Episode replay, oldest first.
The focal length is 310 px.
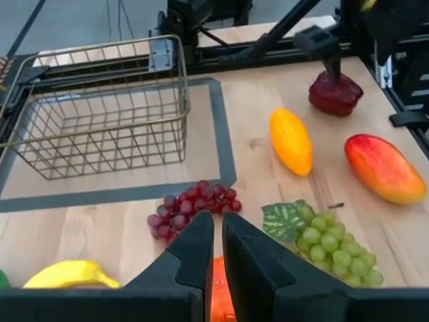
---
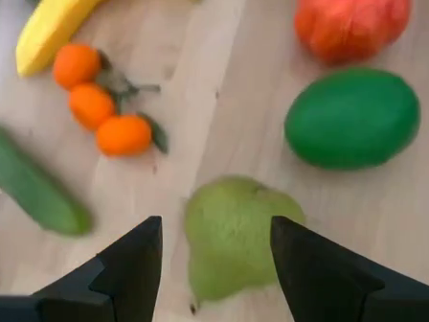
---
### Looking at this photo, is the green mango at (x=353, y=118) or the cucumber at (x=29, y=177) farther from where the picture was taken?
the cucumber

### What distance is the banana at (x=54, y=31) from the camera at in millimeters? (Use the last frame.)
292 mm

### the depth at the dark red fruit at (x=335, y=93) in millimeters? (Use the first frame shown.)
516 mm

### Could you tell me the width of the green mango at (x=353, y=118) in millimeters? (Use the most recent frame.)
82 mm

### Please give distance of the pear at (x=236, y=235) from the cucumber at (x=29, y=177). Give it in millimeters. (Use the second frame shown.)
182 mm

